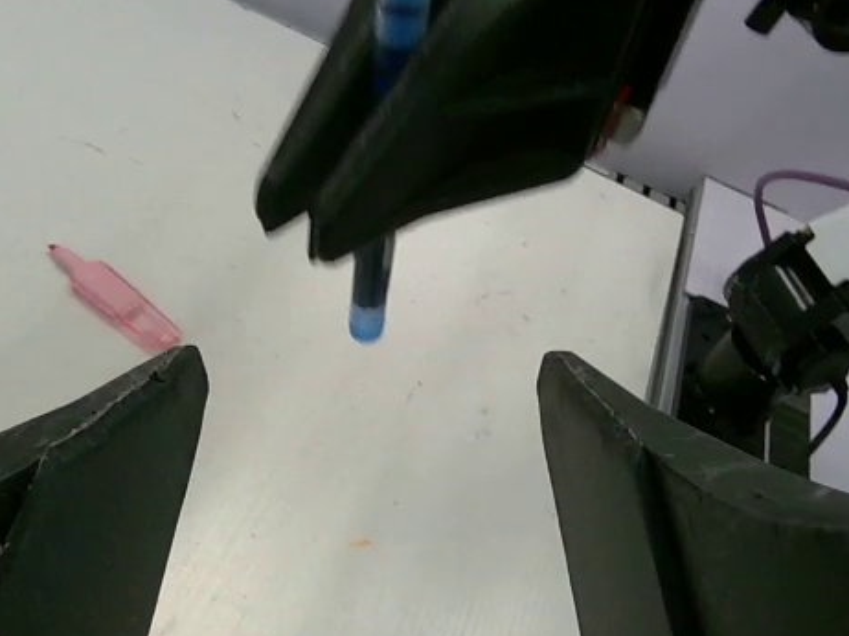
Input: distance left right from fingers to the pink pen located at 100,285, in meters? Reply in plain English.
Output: Relative to the jaws, the side-to-side position of the pink pen located at 100,285 is 0.189 meters left.
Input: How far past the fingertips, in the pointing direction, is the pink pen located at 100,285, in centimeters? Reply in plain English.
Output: To be level with the pink pen located at 100,285, the gripper must still advance 21.5 centimeters.
